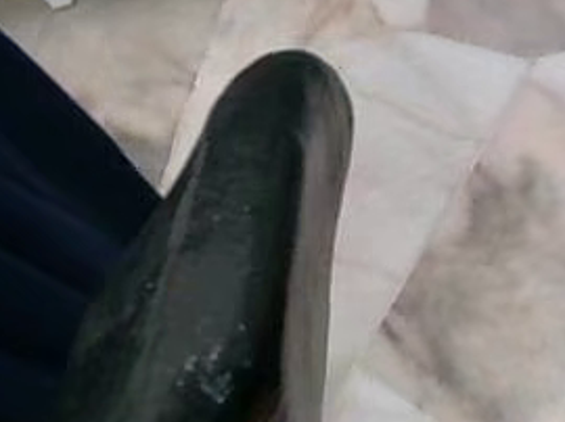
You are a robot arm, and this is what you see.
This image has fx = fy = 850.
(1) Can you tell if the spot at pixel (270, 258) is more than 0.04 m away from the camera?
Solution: yes
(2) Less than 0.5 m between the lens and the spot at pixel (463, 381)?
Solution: no
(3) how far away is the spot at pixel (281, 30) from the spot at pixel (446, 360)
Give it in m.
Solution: Looks like 0.531 m.
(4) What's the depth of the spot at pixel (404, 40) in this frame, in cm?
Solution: Roughly 103.0 cm.
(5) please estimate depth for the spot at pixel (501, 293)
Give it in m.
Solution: The camera is 0.813 m from the spot at pixel (501, 293).
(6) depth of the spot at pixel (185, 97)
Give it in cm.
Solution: About 112.9 cm from the camera.
